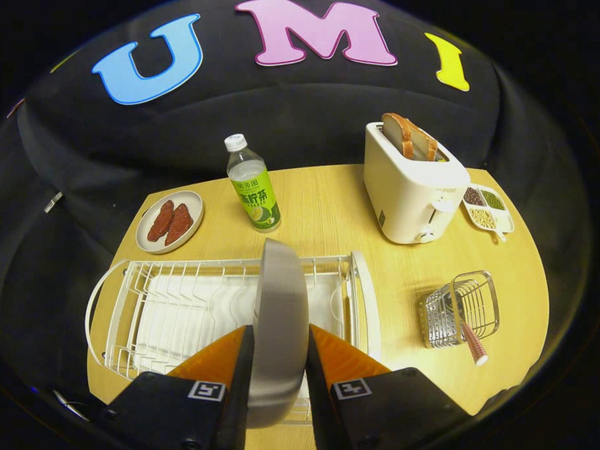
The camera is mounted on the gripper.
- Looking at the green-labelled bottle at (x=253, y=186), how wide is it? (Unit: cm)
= 5.5
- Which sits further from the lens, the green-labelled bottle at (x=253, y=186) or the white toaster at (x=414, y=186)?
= green-labelled bottle
